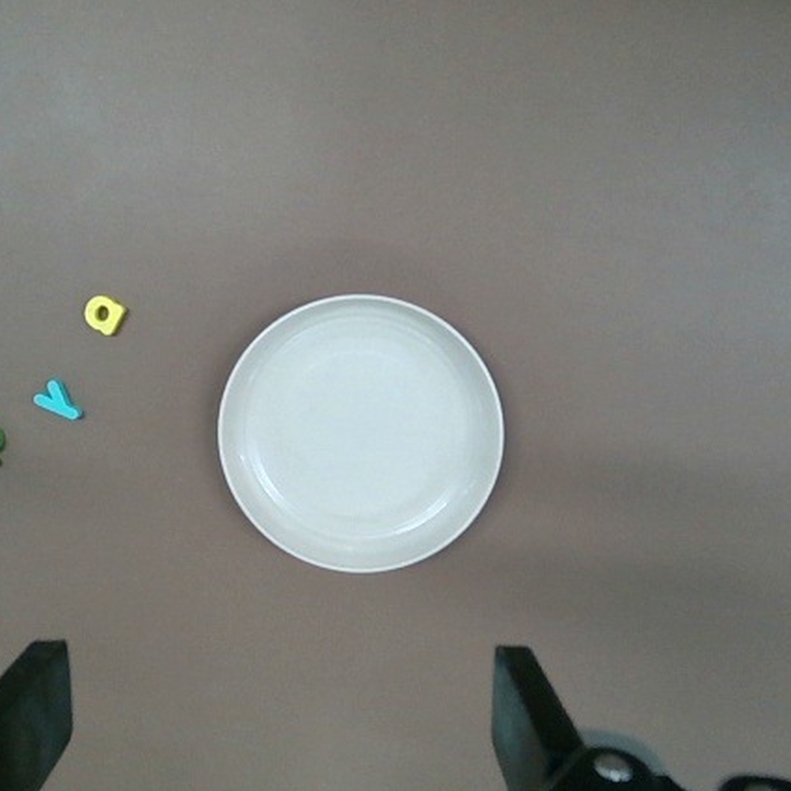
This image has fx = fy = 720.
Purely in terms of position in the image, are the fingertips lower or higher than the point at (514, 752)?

higher

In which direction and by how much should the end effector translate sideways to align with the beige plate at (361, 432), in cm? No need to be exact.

3 to the right

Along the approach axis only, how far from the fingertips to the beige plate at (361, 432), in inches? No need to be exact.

14

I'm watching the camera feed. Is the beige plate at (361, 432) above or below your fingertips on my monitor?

above

